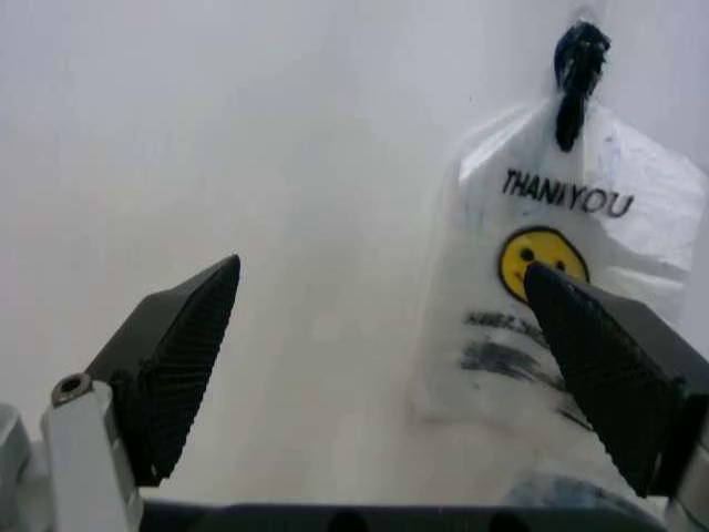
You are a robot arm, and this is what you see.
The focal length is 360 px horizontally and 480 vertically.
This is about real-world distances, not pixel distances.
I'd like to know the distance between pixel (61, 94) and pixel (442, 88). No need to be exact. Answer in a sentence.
From pixel (61, 94) to pixel (442, 88) it is 46 cm.

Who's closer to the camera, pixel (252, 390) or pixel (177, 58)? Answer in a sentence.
Checking pixel (252, 390) against pixel (177, 58), the one with less depth is pixel (177, 58).

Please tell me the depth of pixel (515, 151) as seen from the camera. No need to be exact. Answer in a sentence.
The depth at pixel (515, 151) is 47 cm.

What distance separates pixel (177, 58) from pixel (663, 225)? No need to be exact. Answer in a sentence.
distance from pixel (177, 58) to pixel (663, 225) is roughly 58 cm

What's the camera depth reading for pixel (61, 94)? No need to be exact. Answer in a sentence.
The range from the camera to pixel (61, 94) is 42 cm.

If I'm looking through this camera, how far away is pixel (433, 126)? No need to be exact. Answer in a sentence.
From the lens, pixel (433, 126) is about 47 cm away.

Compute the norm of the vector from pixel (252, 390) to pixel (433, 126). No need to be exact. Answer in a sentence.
Pixel (252, 390) and pixel (433, 126) are 37 cm apart.

